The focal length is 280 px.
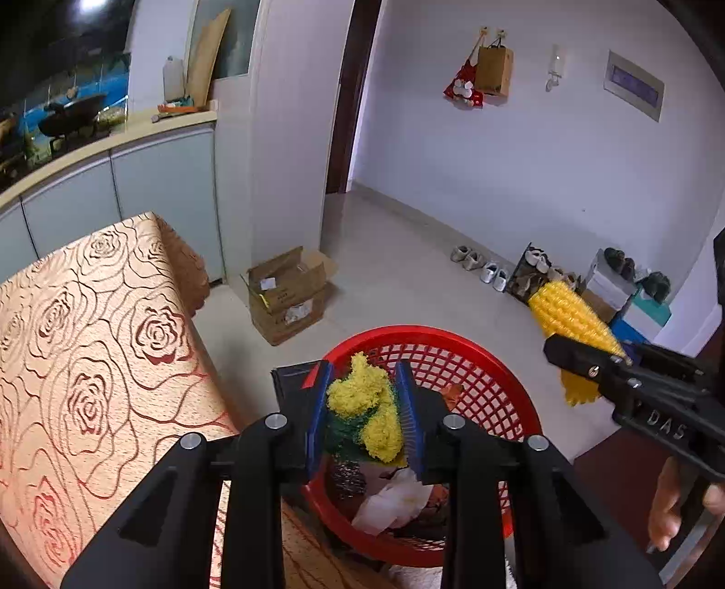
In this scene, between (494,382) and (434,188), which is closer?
(494,382)

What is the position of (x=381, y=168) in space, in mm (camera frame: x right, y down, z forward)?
(153, -991, 2062)

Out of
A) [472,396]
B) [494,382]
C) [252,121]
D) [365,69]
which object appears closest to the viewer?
[494,382]

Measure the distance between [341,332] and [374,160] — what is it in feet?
5.127

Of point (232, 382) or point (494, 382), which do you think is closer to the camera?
point (494, 382)

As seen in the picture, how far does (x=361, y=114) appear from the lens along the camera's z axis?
6.250 ft

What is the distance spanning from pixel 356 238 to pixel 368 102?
1.168 meters

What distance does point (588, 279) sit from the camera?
120.8 cm

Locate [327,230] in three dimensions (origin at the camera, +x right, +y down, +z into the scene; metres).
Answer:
(-0.220, -0.397, 1.715)

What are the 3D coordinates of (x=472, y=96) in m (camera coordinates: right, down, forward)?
(0.660, -1.192, 1.287)

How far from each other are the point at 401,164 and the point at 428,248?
28.19 inches

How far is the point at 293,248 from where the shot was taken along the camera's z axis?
104.5 centimetres

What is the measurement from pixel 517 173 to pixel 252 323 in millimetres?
1649

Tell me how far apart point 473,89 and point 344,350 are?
176.4cm

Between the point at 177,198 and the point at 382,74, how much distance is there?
5.729ft

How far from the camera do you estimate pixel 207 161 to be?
0.810 m

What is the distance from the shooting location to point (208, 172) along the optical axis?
0.840 metres

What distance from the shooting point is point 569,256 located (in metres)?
1.364

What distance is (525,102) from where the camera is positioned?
1.141 meters

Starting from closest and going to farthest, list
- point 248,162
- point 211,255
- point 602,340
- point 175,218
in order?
point 602,340 → point 248,162 → point 175,218 → point 211,255

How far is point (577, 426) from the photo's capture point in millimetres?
881

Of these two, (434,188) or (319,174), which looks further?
(434,188)

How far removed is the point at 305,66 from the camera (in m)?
0.607
